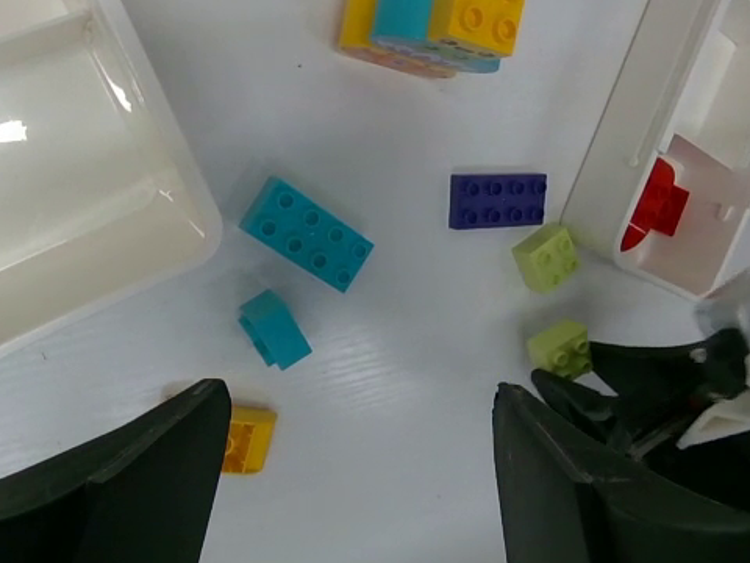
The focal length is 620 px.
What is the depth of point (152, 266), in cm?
22.1
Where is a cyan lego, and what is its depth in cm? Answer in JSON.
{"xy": [286, 221], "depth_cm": 30.8}
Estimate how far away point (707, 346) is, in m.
0.251
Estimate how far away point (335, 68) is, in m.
0.315
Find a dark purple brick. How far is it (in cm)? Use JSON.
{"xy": [488, 200], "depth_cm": 36.5}
